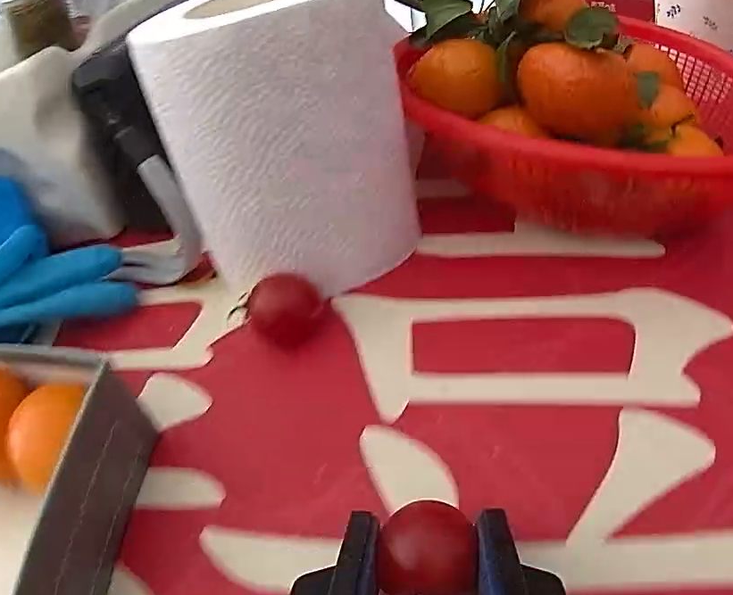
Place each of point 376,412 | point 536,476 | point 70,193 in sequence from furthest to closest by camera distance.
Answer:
1. point 70,193
2. point 376,412
3. point 536,476

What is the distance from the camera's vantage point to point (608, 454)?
0.419ft

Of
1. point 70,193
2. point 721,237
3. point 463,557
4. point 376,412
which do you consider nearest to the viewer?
point 463,557

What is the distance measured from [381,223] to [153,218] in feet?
0.36

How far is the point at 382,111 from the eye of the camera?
0.518 ft

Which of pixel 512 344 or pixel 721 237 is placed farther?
pixel 721 237

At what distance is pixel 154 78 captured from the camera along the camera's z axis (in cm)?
13.7

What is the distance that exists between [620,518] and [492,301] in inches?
3.19

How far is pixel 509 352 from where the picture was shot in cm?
15.7

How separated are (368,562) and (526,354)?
3.39 inches

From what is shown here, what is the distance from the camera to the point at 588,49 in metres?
0.15

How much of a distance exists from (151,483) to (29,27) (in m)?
0.18

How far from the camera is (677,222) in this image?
167mm

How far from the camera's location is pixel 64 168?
0.20 metres

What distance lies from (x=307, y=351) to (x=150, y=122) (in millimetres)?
112

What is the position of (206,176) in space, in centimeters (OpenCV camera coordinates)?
(-4.8, -3.7, 15.6)

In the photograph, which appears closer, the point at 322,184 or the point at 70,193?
the point at 322,184

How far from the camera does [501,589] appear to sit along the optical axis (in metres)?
0.08

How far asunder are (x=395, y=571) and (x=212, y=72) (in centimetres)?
12.5

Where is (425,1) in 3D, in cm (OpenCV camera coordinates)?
(1.9, -11.5, 18.8)

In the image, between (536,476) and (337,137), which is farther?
(337,137)

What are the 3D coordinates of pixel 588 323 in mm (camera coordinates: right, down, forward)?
(69, 7, 160)

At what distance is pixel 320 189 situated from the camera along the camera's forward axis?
0.526 feet
